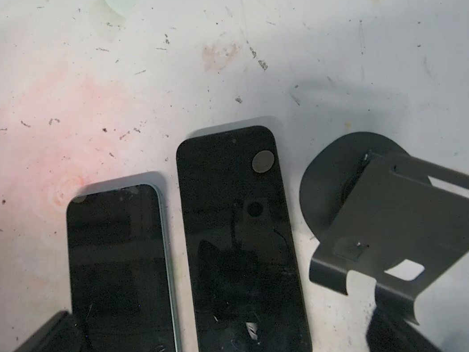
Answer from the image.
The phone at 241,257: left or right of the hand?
Right
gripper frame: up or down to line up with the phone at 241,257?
Down
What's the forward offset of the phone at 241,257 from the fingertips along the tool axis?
About 89 mm
